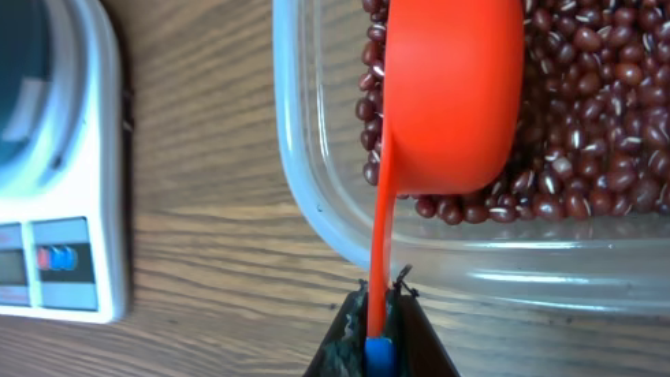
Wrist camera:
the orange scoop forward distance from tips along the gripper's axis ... 2.8 cm
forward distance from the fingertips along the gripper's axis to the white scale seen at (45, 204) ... 15.7 cm
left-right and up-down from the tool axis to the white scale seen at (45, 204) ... 21.2 cm to the left, 6.8 cm down
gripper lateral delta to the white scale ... 21.2 cm to the left
